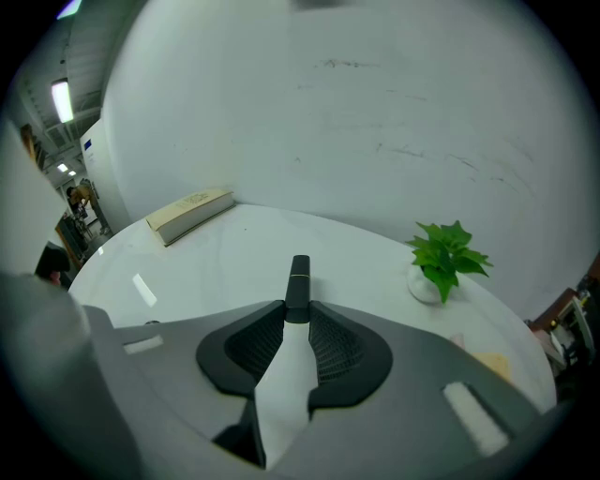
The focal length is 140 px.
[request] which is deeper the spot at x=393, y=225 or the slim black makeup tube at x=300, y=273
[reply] The spot at x=393, y=225.
